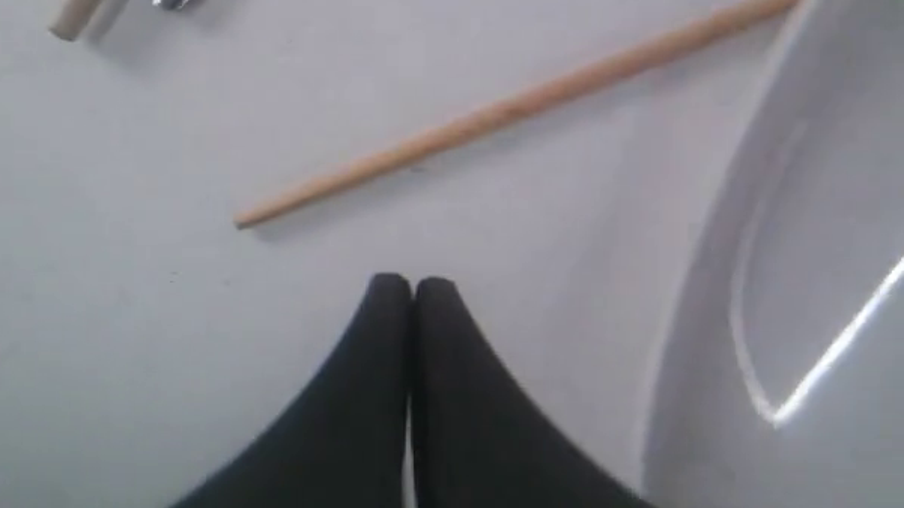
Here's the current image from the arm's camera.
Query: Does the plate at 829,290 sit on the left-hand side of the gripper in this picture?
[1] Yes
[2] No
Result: [2] No
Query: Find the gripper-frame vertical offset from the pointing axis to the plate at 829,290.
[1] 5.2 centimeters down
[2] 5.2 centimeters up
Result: [1] 5.2 centimeters down
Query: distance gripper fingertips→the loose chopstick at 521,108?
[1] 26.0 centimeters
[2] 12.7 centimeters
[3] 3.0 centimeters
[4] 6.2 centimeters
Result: [2] 12.7 centimeters
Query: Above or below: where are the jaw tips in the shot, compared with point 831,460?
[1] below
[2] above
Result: [2] above
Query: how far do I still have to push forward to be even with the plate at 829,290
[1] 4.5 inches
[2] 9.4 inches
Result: [1] 4.5 inches
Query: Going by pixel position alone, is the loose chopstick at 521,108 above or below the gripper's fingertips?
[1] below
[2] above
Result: [2] above
